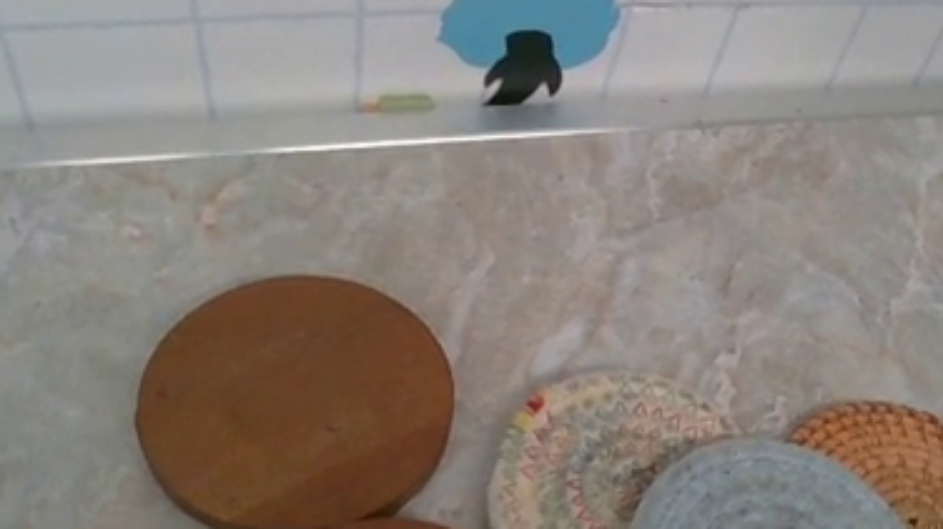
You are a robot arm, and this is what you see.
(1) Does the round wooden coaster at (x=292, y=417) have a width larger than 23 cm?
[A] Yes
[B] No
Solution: [B] No
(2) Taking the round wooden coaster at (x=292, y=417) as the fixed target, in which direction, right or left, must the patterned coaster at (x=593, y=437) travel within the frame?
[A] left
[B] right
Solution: [A] left
